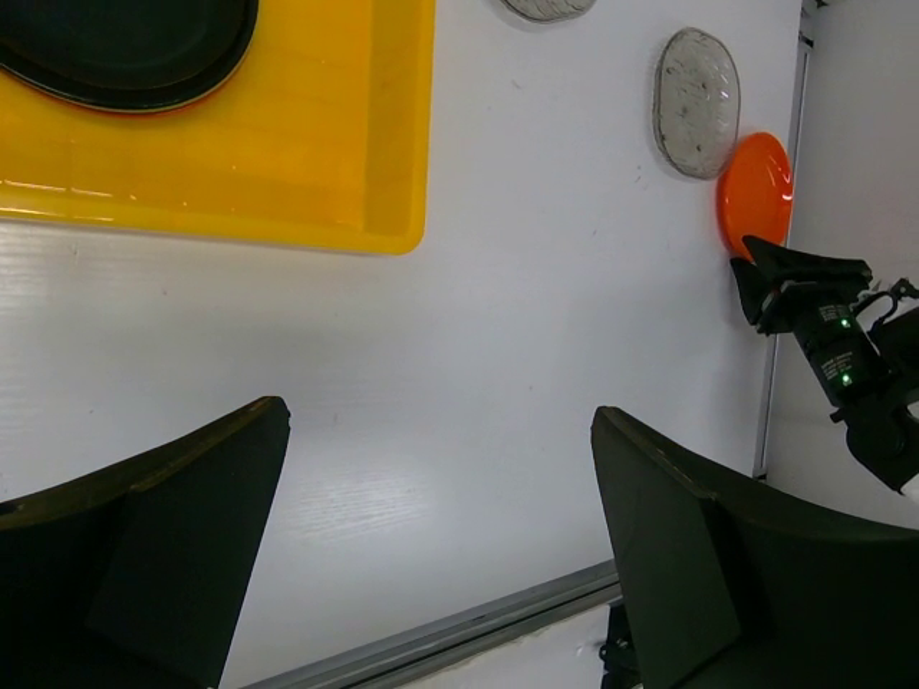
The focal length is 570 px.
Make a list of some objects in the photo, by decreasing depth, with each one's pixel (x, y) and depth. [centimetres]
gray stone plate: [697, 112]; 59.6 cm
yellow tray: [319, 138]; 36.9 cm
black plate: [115, 55]; 27.5 cm

